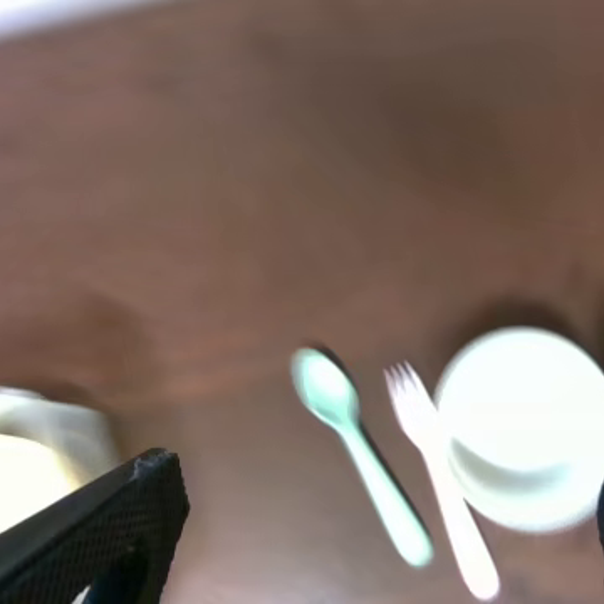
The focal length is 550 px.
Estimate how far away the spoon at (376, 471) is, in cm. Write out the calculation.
True span: about 17.1 cm
Edges: (300, 351), (432, 558)
Apparent span = sqrt((432 - 300)^2 + (558 - 351)^2) = 246 px
Depth = focal length * true span / apparent span = 550 * 17.1 / 246 = 38.2 cm
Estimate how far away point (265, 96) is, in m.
0.441
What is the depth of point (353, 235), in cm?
42.0
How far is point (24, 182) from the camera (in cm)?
42.5
